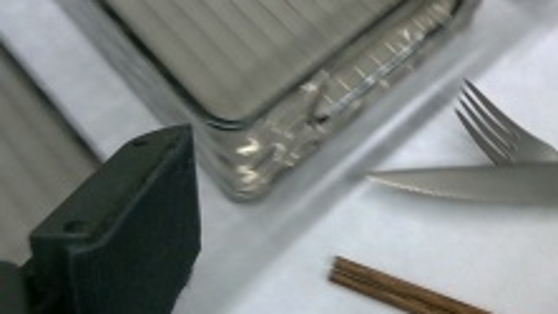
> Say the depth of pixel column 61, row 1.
0.251 metres.
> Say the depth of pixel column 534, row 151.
0.227 metres.
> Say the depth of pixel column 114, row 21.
0.165 metres.
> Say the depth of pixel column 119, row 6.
0.257 metres.
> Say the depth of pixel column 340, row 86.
0.185 metres.
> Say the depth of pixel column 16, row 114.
0.236 metres.
